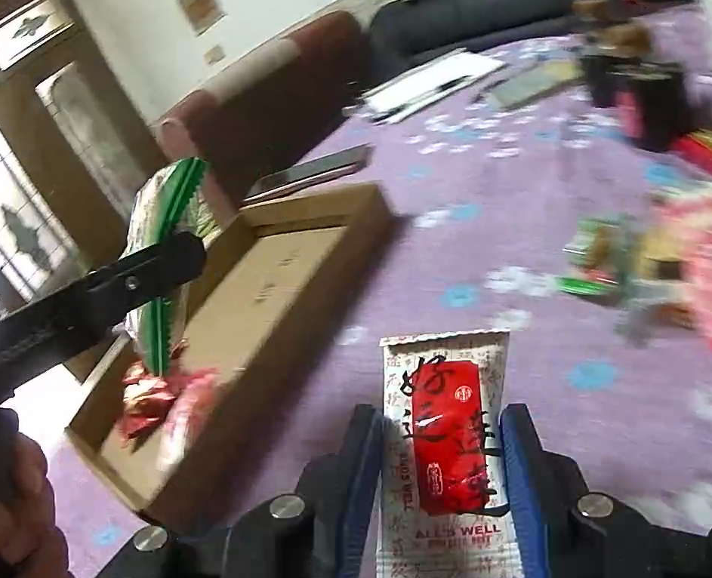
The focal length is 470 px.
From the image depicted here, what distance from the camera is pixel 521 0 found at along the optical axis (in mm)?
1205

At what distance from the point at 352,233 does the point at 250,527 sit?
288mm

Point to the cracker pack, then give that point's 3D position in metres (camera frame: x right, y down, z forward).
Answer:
[172,219], at (-0.073, -0.027, 0.171)

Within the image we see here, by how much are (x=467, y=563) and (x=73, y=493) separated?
1.291 ft

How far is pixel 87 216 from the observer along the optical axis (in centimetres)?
288.4

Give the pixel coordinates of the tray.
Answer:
(308, 219)

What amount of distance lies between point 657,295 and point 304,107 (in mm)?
1653

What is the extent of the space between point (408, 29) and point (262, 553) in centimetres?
175.7

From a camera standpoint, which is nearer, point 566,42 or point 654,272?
point 654,272

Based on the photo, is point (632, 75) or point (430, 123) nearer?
point (632, 75)

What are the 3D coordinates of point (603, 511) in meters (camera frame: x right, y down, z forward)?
(0.040, 0.038, 0.064)

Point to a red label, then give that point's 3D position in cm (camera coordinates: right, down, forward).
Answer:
[444, 452], at (2.1, 4.0, 10.7)

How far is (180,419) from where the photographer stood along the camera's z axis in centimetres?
29.3

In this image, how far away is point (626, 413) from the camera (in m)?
0.165

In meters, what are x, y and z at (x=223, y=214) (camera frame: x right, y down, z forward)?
(-0.467, -0.256, 1.566)

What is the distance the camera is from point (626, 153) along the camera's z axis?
0.950 feet

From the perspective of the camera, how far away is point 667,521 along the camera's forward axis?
0.403 feet

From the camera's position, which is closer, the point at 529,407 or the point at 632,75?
the point at 529,407

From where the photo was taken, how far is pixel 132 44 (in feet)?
8.917

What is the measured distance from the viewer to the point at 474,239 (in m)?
0.313
